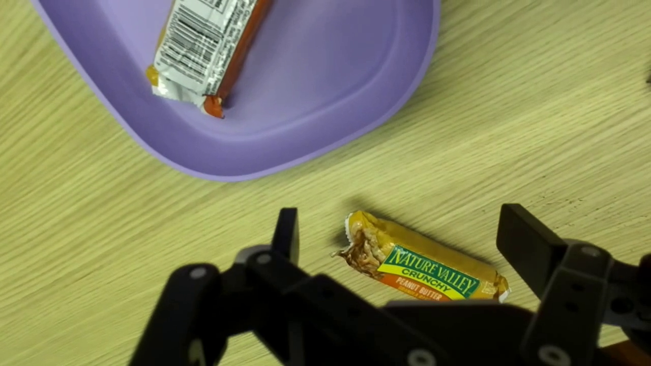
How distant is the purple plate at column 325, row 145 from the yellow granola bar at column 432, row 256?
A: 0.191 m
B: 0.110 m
B
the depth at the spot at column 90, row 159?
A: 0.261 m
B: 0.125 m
A
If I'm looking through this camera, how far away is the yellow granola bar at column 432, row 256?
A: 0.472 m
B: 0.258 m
B
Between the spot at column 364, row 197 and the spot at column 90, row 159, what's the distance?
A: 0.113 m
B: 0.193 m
B
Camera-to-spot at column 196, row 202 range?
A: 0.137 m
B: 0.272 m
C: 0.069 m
B
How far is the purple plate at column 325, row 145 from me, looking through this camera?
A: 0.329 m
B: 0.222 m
B
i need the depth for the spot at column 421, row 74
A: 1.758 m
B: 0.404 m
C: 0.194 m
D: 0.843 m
C
